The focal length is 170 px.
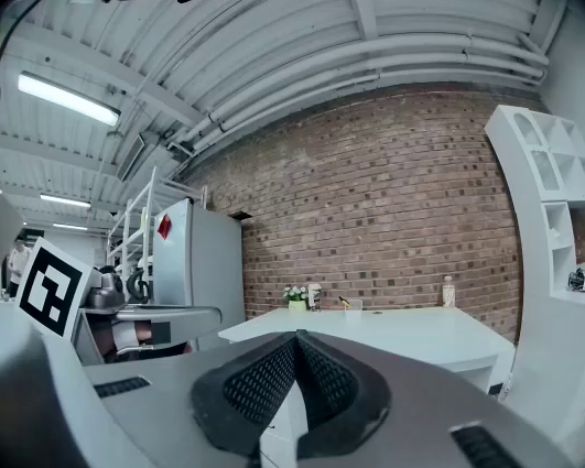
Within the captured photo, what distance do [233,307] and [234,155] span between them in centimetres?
153.3

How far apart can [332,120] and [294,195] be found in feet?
2.385

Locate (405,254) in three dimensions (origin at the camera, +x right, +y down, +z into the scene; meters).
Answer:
(0.690, 0.118, 0.887)

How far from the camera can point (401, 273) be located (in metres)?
0.882

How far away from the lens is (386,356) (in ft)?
0.203

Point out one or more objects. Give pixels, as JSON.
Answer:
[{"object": "box", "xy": [355, 306]}]

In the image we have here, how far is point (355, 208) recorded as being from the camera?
1071mm

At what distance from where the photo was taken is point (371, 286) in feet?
3.109

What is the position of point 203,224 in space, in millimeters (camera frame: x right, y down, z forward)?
(-602, -74, 1057)

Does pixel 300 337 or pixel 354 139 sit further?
pixel 354 139

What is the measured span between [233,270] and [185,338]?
118.5 centimetres

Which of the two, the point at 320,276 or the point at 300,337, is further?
the point at 320,276

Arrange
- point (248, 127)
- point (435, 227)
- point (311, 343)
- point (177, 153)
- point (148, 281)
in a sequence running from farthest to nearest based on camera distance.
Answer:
point (177, 153) → point (248, 127) → point (148, 281) → point (435, 227) → point (311, 343)

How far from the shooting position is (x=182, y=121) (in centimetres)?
147.4

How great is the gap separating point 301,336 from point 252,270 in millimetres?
1339

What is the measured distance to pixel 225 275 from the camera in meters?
1.159

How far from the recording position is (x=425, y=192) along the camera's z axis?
879mm

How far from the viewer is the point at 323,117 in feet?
4.239
